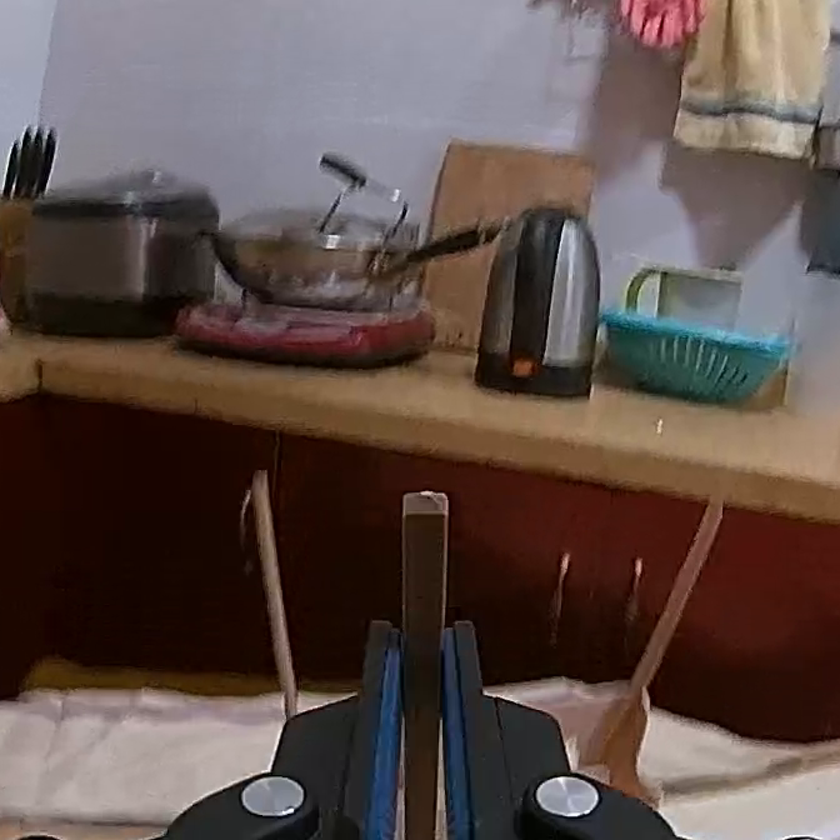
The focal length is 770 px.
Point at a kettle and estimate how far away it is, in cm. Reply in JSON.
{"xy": [544, 295], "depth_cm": 87.0}
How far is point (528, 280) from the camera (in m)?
0.866
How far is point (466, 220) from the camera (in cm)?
124.5
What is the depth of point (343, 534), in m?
0.838
